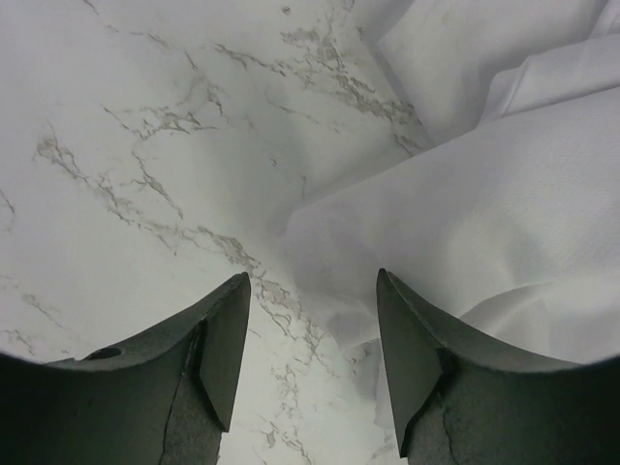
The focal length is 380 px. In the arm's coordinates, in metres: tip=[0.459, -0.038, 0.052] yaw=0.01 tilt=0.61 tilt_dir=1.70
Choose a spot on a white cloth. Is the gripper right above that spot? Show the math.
White cloth: at (498, 223)
Going straight down, the gripper lands at: (314, 267)
Offset right in the picture ≈ 0.064 m
Offset up in the picture ≈ 0.027 m
Picture right, in the arm's axes = (cos(yaw), sin(yaw)) = (cos(0.01), sin(0.01)) = (1.000, 0.010)
Picture up, in the arm's axes = (-sin(yaw), cos(yaw)) = (-0.010, 1.000)
Move = offset right · picture right + offset up · picture up = 0.064 · (1.000, 0.010) + 0.027 · (-0.010, 1.000) = (0.064, 0.028) m
New position = tip + move = (0.459, -0.038) + (0.064, 0.028) = (0.523, -0.010) m
Distance to move = √(0.064² + 0.028²) = 0.070 m
Lined up (within 0.02 m)? 0.070 ≥ 0.02, so no
